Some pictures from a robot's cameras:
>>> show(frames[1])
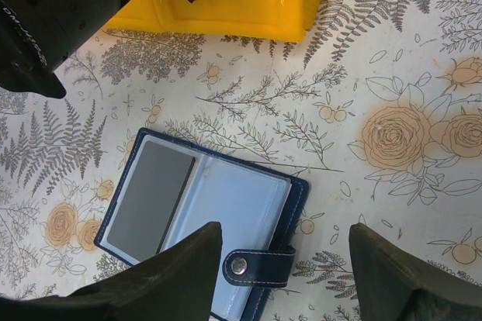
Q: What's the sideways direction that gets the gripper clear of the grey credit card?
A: right
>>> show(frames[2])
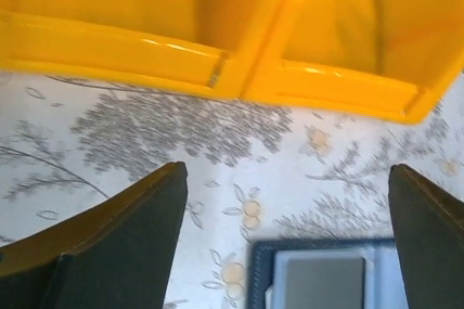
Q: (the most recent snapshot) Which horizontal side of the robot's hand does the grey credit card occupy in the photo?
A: right
